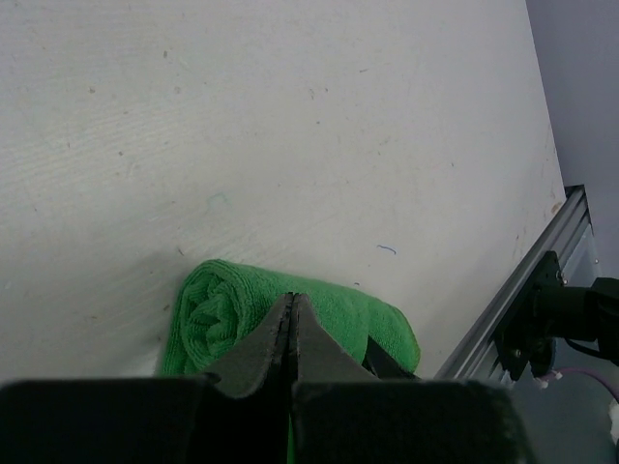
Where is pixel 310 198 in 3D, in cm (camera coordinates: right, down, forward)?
(-0.3, -2.5, 25.9)

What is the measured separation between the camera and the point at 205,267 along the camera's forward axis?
0.185 m

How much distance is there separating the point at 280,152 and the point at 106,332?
0.143 metres

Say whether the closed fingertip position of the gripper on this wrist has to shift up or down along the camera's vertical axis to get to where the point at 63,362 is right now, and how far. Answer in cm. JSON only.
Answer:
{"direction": "down", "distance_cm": 3.2}

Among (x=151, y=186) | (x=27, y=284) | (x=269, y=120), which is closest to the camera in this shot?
(x=27, y=284)

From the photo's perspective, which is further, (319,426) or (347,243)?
(347,243)

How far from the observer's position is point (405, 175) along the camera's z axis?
1.080 feet

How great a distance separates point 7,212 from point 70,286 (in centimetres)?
3.9

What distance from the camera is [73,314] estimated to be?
168 mm

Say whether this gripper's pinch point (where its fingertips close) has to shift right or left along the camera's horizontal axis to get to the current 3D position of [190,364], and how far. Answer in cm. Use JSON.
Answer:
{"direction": "left", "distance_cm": 5.6}

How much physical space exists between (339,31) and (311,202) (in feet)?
0.450

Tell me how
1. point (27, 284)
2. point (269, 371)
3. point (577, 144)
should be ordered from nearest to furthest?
point (269, 371) < point (27, 284) < point (577, 144)

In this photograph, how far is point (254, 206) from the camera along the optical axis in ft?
0.757

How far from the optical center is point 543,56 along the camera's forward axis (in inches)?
22.96

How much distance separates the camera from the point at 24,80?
160 mm

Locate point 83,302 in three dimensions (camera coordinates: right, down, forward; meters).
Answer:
(-0.106, 0.031, 0.170)

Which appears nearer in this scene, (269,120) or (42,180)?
(42,180)

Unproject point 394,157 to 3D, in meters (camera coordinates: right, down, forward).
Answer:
(0.067, -0.066, 0.320)

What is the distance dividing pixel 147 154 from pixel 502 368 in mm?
427

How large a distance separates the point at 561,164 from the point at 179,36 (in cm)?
66.5

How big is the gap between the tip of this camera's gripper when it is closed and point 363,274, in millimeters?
148

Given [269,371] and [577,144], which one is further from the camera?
[577,144]

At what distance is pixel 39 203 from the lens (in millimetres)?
161

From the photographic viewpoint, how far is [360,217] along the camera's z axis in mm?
290

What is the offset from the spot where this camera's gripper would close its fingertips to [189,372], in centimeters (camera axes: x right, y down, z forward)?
(-5.6, 4.5, 4.2)

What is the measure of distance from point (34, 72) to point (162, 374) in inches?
5.97

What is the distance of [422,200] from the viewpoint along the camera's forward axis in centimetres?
34.4
